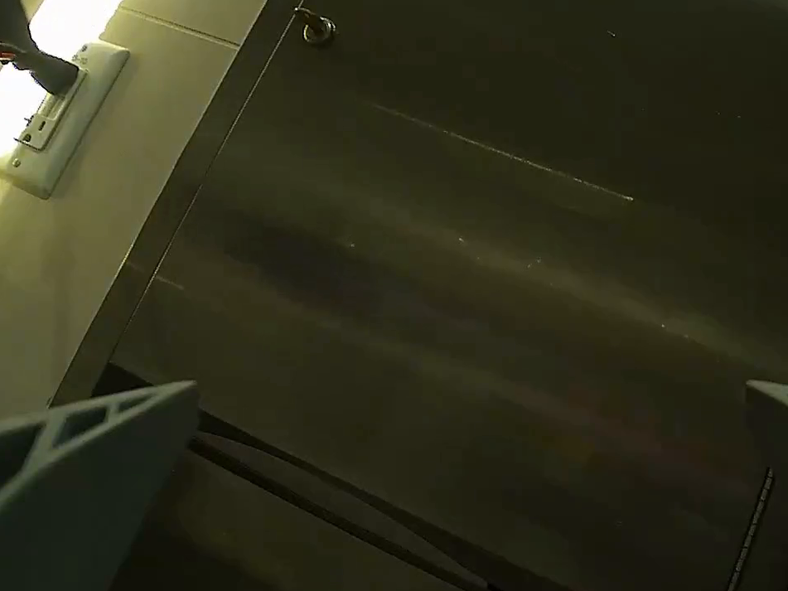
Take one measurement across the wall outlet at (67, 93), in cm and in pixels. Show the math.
Real size ≈ 11.9 cm
Edge pixels: (15, 184), (97, 42)
Size in the image = √((97 − 15)² + (184 − 42)²) = 164 px
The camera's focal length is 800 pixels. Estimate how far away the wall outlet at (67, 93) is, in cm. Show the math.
Depth = focal length × real size ÷ size in the image = 800 × 11.9 ÷ 164 = 58.0 cm
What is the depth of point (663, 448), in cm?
43.0
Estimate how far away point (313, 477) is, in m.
0.46
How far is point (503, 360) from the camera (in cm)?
46.0
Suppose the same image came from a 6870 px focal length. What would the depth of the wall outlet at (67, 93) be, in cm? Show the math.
Depth = focal length × real size ÷ size in the image = 6870 × 11.9 ÷ 164 = 498.5 cm
